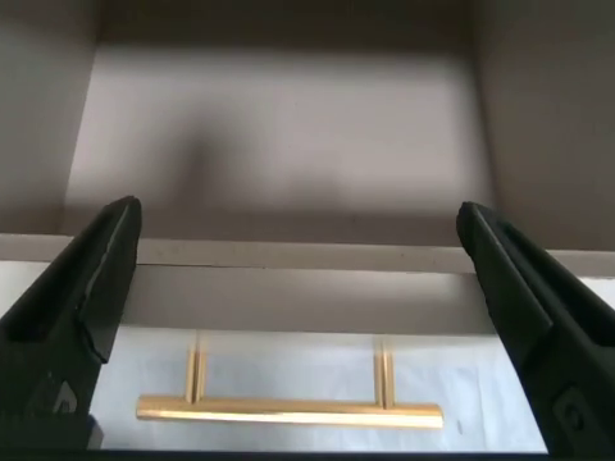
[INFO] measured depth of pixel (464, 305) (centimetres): 14.6
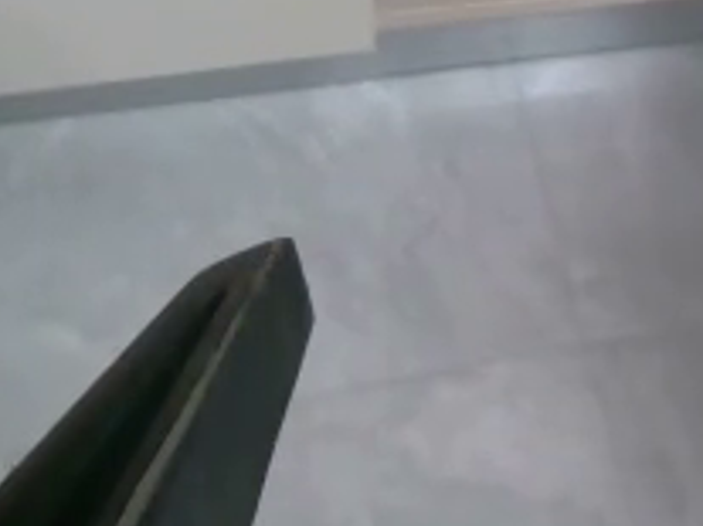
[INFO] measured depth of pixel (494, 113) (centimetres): 99.6
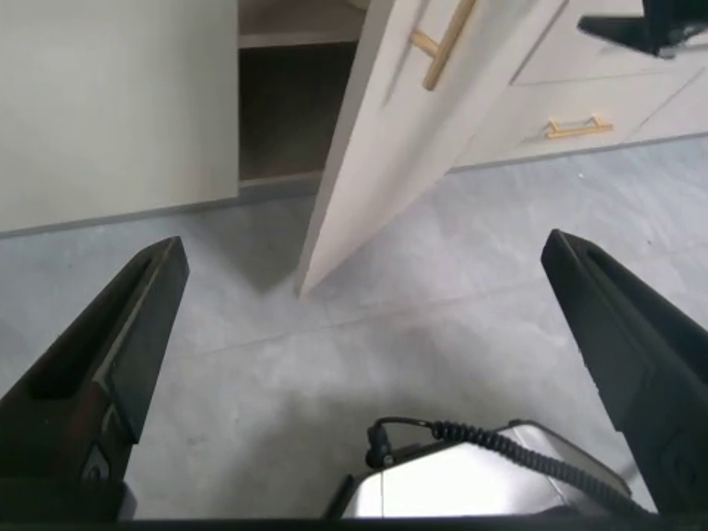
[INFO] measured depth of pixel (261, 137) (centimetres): 84.0
